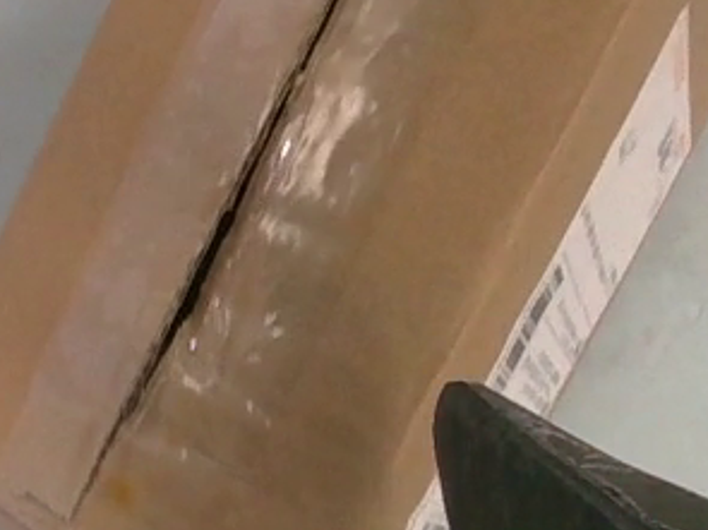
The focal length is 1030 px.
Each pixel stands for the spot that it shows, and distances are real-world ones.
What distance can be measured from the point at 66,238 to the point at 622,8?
107 millimetres

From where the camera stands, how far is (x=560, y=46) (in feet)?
0.59

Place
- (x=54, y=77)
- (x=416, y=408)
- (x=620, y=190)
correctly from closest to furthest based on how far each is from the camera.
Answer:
(x=416, y=408) < (x=620, y=190) < (x=54, y=77)

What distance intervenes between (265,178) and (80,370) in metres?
0.05

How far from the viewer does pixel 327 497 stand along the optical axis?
0.18 meters

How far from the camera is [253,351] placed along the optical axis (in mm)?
186

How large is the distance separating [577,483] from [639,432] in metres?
0.18

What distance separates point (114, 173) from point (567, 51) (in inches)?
3.31

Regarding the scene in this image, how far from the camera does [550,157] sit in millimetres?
179

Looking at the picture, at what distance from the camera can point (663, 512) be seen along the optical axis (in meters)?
0.10

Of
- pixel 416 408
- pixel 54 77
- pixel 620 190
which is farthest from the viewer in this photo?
pixel 54 77

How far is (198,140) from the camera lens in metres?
0.19

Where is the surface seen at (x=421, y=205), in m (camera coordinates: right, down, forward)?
(0.011, -0.010, 0.182)

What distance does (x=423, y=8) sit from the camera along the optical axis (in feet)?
0.61

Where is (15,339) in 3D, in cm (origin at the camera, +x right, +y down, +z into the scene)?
(-6.7, 1.5, 19.7)

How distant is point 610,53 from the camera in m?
0.18

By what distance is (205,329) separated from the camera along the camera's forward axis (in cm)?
18.9

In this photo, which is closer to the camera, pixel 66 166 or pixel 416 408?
pixel 416 408

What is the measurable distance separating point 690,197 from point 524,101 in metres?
0.12

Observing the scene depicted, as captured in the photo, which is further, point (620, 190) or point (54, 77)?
point (54, 77)

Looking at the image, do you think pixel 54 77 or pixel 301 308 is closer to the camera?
pixel 301 308

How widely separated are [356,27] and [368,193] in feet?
0.10

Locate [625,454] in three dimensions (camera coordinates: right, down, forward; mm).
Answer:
(68, 49, 283)
